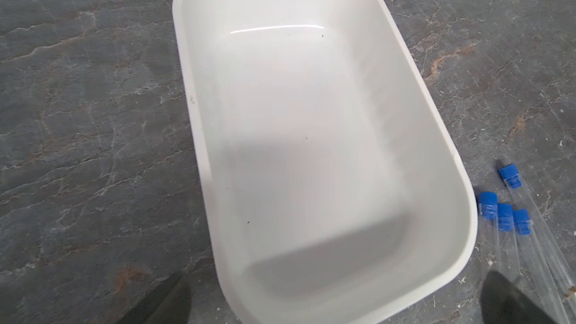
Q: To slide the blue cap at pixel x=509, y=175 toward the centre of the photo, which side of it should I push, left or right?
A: Right.
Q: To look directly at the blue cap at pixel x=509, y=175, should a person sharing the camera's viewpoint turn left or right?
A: Right.
